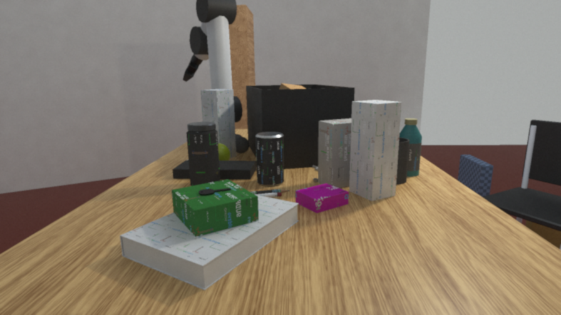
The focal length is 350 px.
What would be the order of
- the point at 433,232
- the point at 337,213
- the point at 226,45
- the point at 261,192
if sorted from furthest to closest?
the point at 226,45 > the point at 261,192 > the point at 337,213 > the point at 433,232

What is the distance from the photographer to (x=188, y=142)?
2.587ft

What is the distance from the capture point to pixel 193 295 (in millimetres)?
420

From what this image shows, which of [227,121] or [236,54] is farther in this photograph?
[236,54]

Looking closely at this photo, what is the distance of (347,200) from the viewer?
70.2 cm

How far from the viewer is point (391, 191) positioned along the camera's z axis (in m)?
0.740

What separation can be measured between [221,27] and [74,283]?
0.965 meters

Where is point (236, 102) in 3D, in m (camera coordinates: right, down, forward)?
(-0.161, -0.200, 1.268)

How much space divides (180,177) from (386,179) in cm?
50.6

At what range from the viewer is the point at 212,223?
50.5 centimetres

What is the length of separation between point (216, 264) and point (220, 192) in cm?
13.8

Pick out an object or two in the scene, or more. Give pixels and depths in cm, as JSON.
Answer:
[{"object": "jar", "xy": [203, 152], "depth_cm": 78.3}, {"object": "box", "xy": [374, 148], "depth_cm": 69.2}, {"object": "can", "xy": [270, 159], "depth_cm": 80.2}]

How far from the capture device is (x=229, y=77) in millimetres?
1244

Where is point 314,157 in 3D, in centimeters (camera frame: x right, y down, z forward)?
(9.6, 0.1, 98.2)

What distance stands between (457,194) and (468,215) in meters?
0.120

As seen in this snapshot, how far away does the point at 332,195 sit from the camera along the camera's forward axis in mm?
677

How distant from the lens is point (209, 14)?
1160 millimetres

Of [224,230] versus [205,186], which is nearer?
[224,230]
